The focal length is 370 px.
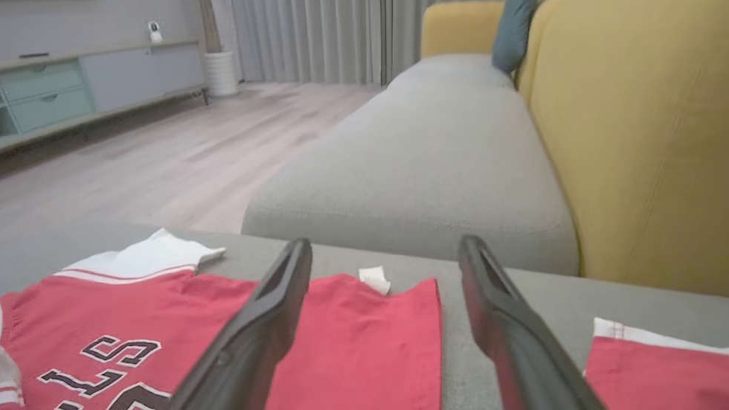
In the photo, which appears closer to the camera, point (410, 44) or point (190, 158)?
point (190, 158)

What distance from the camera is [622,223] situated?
441 mm

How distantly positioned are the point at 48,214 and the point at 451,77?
168.7cm

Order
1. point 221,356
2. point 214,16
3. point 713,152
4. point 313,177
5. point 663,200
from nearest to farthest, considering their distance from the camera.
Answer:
point 221,356, point 713,152, point 663,200, point 313,177, point 214,16

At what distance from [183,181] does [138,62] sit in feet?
4.274

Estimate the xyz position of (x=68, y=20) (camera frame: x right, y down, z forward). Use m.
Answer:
(-1.834, -1.143, 2.311)

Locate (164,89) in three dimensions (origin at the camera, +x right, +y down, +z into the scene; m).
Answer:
(-1.393, -0.802, 2.621)

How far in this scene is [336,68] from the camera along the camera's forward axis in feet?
12.210

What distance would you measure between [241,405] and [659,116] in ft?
1.584

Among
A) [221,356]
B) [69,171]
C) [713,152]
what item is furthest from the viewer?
[69,171]

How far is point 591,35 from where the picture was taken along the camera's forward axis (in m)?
0.660

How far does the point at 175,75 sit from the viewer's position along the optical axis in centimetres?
271.4

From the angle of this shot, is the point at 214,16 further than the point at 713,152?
Yes

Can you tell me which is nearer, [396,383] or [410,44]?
[396,383]

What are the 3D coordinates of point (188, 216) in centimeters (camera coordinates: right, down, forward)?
(-62.2, 4.3, 132.1)

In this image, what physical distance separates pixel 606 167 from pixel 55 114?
2497 millimetres

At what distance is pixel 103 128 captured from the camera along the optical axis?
2574mm

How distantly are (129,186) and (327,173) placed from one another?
1339mm

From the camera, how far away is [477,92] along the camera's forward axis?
126.8 centimetres

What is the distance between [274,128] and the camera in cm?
234.3

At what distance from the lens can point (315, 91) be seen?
11.344 feet

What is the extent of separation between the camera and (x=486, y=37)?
2424 mm

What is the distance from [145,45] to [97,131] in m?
0.654
